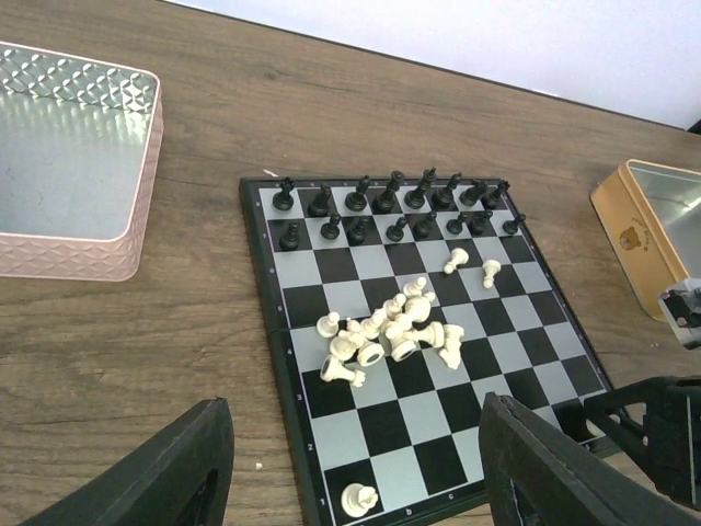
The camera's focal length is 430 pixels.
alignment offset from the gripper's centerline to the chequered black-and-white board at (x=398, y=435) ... right by 2.8 cm, then down by 15.3 cm
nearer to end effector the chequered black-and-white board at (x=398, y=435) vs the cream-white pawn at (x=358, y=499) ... cream-white pawn
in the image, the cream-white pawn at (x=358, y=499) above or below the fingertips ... below
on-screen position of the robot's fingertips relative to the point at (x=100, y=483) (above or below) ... above
